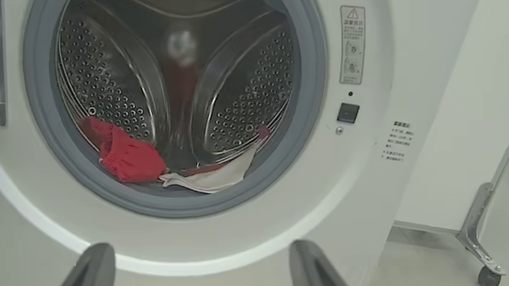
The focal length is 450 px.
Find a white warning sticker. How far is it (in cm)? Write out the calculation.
Position in the image: (350, 12)
Opposite edges: (352, 84), (353, 6)
Apparent span = √((353 - 352)² + (84 - 6)²) = 78 px
Real span ≈ 7.6 cm
Depth = focal length × real span / apparent span = 450 × 7.6 / 78 = 43.8 cm
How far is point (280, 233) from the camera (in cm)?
54.2
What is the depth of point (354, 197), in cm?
51.1
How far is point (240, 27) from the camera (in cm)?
73.7
